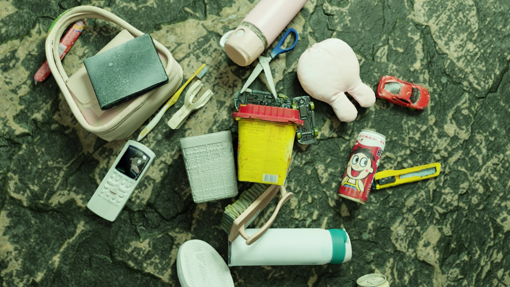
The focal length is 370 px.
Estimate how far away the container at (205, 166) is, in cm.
65.1
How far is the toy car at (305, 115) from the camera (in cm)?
69.2
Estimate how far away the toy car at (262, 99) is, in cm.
68.9
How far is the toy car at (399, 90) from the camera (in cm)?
71.2
